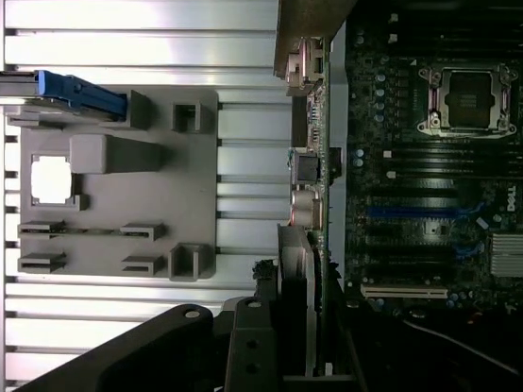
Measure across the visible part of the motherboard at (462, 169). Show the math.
True size ≈ 30.6 cm
Opposite edges: (462, 12), (462, 307)
Size in pixels = 307 - 12 = 295 px
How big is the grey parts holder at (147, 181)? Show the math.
True size ≈ 21.5 cm
Opposite edges: (22, 181), (215, 184)
Size in pixels = √((215 - 22)² + (184 - 181)²) = 193 px
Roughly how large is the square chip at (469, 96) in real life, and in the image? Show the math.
True size ≈ 5.6 cm
Opposite edges: (469, 73), (469, 127)
Size in pixels = 127 - 73 = 54 px
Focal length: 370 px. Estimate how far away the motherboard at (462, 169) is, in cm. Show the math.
Distance = focal length · true size / size in pixels = 370 · 30.6 / 295 = 38.4 cm
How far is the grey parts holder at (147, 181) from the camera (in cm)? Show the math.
Distance = focal length · true size / size in pixels = 370 · 21.5 / 193 = 41.2 cm
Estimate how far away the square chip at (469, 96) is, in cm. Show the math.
Distance = focal length · true size / size in pixels = 370 · 5.6 / 54 = 38.4 cm
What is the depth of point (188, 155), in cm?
40.5
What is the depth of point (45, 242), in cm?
40.8
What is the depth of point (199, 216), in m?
0.407
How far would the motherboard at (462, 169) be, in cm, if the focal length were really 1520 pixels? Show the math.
Distance = focal length · true size / size in pixels = 1520 · 30.6 / 295 = 157.7 cm
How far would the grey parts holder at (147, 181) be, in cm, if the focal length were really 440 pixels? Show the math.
Distance = focal length · true size / size in pixels = 440 · 21.5 / 193 = 49.0 cm
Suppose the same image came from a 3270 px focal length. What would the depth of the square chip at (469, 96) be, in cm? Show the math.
Distance = focal length · true size / size in pixels = 3270 · 5.6 / 54 = 339.1 cm
